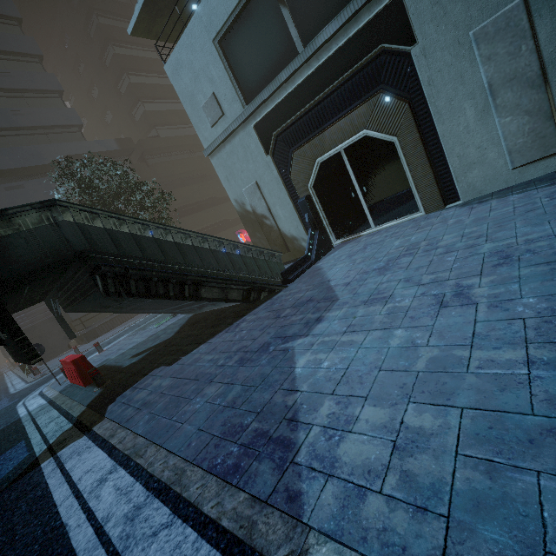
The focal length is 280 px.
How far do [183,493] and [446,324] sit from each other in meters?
3.36

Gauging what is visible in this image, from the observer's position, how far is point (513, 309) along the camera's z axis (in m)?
2.97

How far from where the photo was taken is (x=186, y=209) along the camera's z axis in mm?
31359

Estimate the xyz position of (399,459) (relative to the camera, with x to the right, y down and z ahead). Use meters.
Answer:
(0.90, 1.34, 2.05)

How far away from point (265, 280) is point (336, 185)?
4.69m

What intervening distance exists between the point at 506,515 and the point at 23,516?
546 cm

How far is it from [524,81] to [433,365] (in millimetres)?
7830

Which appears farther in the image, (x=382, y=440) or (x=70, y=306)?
(x=70, y=306)

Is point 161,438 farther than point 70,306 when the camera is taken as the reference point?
No

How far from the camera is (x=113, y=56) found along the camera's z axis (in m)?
29.0

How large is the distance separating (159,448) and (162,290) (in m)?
3.68

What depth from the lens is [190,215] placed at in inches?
1182

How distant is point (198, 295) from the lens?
7.19m

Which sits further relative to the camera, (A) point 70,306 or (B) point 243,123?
(B) point 243,123

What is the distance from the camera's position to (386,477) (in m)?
1.98

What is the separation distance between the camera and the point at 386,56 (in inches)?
308

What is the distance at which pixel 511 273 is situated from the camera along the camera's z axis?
3625 millimetres

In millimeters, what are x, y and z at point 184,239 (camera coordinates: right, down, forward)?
(-2348, -972, 6988)

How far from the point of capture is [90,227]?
561 centimetres

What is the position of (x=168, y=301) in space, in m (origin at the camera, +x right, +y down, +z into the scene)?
(-3.18, 0.69, 8.04)

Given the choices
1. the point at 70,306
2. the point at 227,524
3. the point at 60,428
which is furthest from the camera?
the point at 70,306

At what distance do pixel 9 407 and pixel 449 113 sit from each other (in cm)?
1931

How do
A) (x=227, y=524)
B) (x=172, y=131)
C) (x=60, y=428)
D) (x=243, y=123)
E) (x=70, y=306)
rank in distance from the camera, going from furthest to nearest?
(x=172, y=131), (x=243, y=123), (x=70, y=306), (x=60, y=428), (x=227, y=524)
